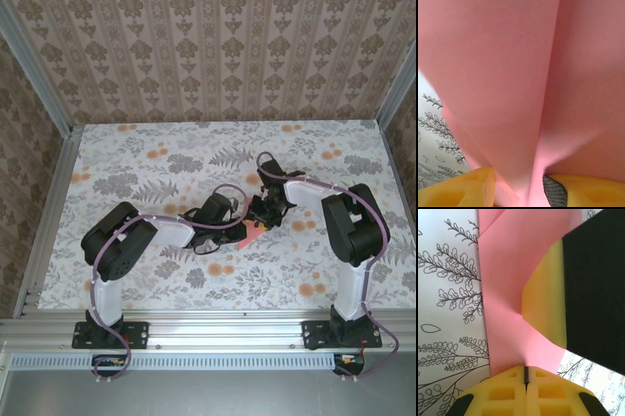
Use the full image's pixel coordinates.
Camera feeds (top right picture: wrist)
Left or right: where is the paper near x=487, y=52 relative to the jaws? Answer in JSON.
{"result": "left"}
